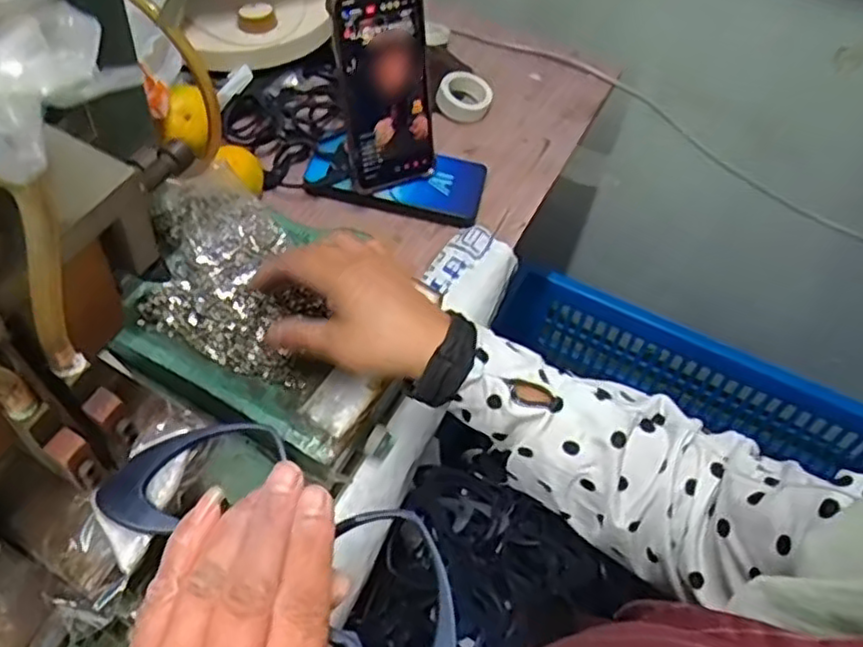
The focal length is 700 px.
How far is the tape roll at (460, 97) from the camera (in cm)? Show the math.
Edge pixels: (435, 97), (493, 97)
Actual size ≈ 5.9 cm
Apparent size = 493 − 435 = 58 px
Distance from the camera = focal length × actual size / apparent size = 700 × 5.9 / 58 = 71.2 cm
